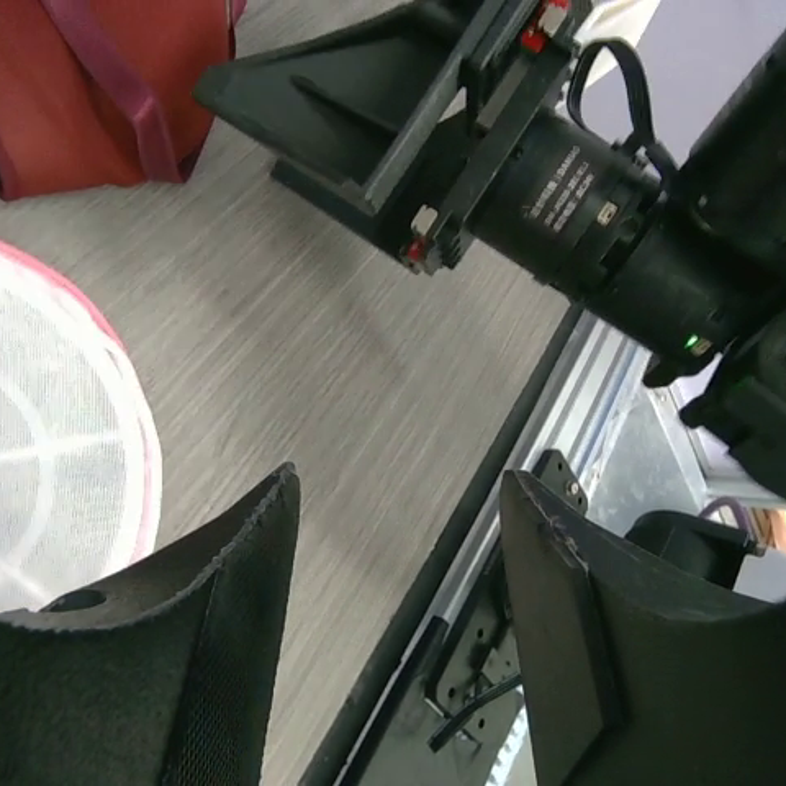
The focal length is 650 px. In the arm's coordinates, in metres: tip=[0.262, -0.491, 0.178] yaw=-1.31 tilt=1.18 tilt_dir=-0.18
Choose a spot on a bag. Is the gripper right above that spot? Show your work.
Bag: pixel (63, 94)
Going straight down, the gripper lands at: (137, 474)
Offset right in the image ≈ -0.045 m
Offset up in the image ≈ 0.124 m
Image right, in the arm's axes = (cos(yaw), sin(yaw)) = (cos(-1.31), sin(-1.31)) = (0.258, -0.966)
Image up, in the arm's axes = (-sin(yaw), cos(yaw)) = (0.966, 0.258)
Move = offset right * image right + offset up * image up = -0.045 * (0.258, -0.966) + 0.124 * (0.966, 0.258) = (0.108, 0.075) m
Goal = tip + move = (0.262, -0.491) + (0.108, 0.075) = (0.370, -0.416) m
Distance to move = sqrt(0.108^2 + 0.075^2) = 0.131 m
Lined up (within 0.02 m)? 0.131 >= 0.02, so no
